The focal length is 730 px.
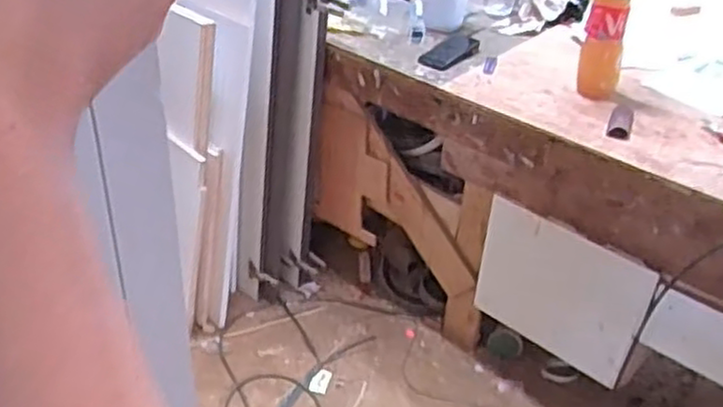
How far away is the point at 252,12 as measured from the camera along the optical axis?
1.848 metres

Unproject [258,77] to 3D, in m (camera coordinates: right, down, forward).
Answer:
(-0.277, -0.335, 1.957)

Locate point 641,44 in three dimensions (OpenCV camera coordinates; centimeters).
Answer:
(78.4, -44.4, 211.1)

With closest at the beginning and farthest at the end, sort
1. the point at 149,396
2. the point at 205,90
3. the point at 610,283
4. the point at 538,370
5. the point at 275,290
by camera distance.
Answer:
the point at 149,396, the point at 610,283, the point at 205,90, the point at 538,370, the point at 275,290

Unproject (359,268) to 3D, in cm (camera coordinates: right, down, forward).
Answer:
(-0.9, 21.8, 244.2)

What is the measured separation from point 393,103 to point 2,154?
1.799 meters

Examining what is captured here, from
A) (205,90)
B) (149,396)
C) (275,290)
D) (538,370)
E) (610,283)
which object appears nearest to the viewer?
(149,396)

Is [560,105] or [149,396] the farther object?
[560,105]

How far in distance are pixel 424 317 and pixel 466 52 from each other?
0.865 m

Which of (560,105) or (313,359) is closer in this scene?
(560,105)

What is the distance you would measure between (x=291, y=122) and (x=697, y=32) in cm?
118.7

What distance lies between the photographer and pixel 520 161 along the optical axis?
1712mm

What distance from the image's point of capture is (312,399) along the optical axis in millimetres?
2074

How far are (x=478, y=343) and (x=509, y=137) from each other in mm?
786

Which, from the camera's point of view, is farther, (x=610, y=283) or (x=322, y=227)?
(x=322, y=227)

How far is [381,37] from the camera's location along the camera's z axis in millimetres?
2053

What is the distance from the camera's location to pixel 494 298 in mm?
1987

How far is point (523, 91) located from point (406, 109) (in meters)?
0.325

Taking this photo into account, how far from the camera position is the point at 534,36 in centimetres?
211.8

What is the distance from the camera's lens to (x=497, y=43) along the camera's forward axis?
6.762 feet

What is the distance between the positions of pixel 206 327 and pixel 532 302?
1.005 meters

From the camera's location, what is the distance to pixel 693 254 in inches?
57.35

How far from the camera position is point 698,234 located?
1.440 meters
